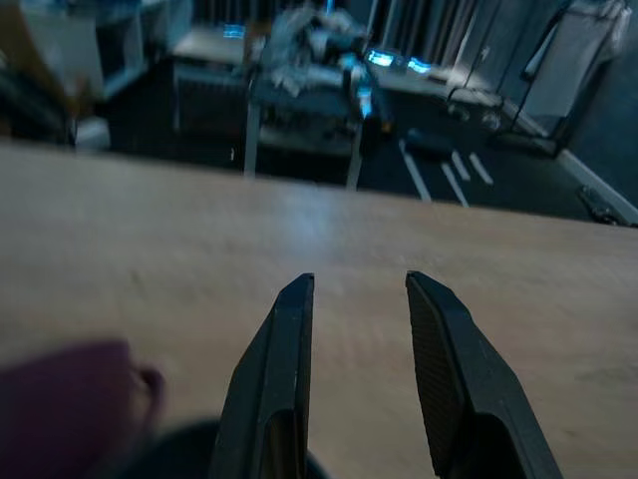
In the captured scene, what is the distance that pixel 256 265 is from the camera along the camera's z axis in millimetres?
295

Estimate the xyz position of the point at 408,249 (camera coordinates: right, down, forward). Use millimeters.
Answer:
(76, 12, 343)

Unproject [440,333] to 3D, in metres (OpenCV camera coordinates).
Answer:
(0.024, 0.019, 0.078)

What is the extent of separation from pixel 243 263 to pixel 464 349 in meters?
0.237

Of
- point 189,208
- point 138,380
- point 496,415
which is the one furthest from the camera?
point 189,208

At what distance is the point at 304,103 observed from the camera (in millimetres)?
1447

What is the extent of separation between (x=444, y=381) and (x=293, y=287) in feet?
0.125

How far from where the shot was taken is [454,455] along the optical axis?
7.0 centimetres

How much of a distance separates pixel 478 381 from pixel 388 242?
281mm

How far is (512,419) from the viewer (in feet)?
0.210

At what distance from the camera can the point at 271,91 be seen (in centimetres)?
146.8

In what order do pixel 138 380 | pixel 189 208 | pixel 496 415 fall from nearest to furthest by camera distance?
pixel 496 415, pixel 138 380, pixel 189 208

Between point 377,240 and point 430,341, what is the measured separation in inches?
10.43

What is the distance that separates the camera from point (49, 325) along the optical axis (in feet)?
0.749

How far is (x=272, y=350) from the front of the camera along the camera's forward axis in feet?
0.238

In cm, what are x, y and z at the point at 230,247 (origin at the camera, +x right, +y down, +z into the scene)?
(-6.7, 0.9, 30.7)

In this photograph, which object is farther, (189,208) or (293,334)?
(189,208)

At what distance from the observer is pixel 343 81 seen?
5.062ft

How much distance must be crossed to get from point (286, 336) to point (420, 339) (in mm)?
33

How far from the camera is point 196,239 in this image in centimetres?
30.9

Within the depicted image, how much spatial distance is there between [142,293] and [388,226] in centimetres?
21.3

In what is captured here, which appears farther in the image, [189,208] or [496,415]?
[189,208]
